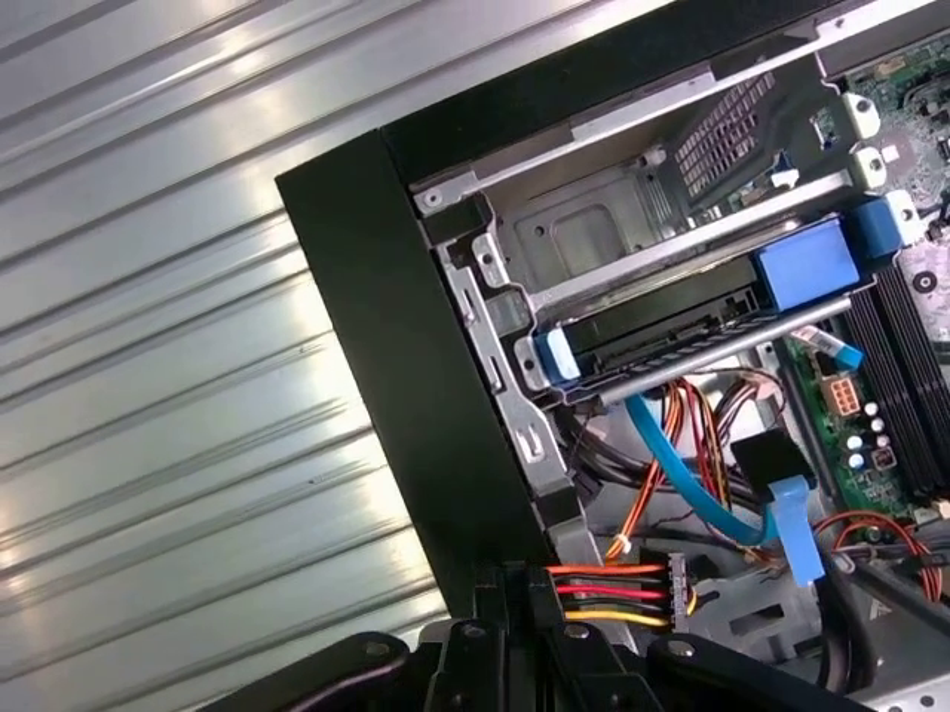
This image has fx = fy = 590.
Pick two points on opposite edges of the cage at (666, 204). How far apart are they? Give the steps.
Actual span ≈ 8.7 cm
Endpoints: (624, 98), (727, 354)
Apparent span = √((727 - 624)² + (354 - 98)²) = 276 px
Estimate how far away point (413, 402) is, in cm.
17.4
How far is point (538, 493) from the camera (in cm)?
17.8
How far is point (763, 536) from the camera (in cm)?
16.2
